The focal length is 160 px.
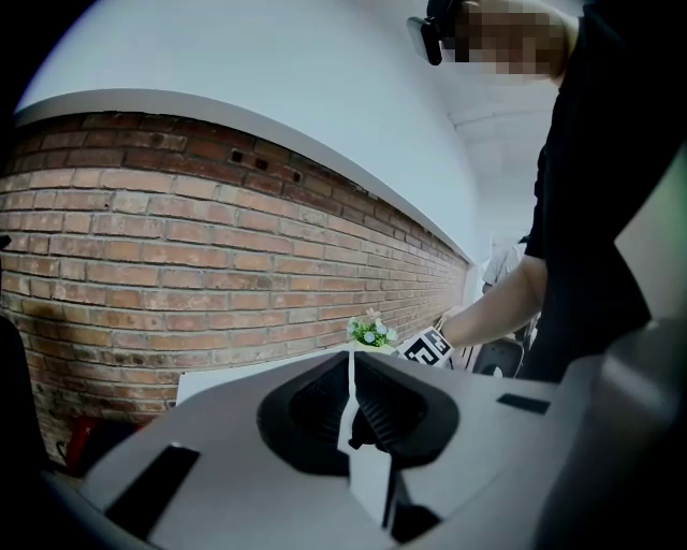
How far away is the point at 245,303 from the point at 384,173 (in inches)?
25.74

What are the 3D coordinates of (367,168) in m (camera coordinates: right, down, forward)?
(0.073, -0.357, 0.483)

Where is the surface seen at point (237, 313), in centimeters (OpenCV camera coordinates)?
(-31.8, 11.5, 41.7)

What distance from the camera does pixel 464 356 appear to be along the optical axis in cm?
195.8

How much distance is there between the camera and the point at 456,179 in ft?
3.929

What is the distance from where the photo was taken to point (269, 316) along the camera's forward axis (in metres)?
0.484

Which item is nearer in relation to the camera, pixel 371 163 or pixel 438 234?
pixel 371 163

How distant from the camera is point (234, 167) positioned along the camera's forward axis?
35.2 cm

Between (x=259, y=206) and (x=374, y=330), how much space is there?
546 mm

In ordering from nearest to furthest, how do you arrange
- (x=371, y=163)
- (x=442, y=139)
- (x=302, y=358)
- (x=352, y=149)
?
(x=352, y=149), (x=371, y=163), (x=302, y=358), (x=442, y=139)

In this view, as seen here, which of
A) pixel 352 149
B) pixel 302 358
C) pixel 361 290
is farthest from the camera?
pixel 361 290

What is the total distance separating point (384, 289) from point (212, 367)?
823mm

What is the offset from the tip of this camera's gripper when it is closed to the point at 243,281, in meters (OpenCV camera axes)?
(-0.305, -0.031, 0.311)

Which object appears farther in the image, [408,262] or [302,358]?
[408,262]

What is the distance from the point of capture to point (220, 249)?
0.371 meters

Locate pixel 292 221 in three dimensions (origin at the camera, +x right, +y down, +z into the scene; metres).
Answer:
(-0.173, -0.170, 0.494)

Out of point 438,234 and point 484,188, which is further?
point 484,188

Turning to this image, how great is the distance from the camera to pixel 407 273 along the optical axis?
3.321 ft

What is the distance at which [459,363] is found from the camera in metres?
1.801

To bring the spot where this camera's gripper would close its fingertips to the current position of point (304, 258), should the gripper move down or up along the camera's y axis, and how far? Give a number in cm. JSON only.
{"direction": "up", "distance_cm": 10.8}

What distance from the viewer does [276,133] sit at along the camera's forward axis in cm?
32.7

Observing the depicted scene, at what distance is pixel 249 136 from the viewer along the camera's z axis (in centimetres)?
35.3

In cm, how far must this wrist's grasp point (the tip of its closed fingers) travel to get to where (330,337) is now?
59.3

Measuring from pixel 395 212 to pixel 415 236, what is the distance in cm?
29.2

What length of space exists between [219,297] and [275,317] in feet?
0.604

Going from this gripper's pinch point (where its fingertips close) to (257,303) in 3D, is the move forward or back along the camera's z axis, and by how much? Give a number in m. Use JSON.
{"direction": "forward", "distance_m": 0.343}

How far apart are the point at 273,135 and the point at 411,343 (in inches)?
23.36
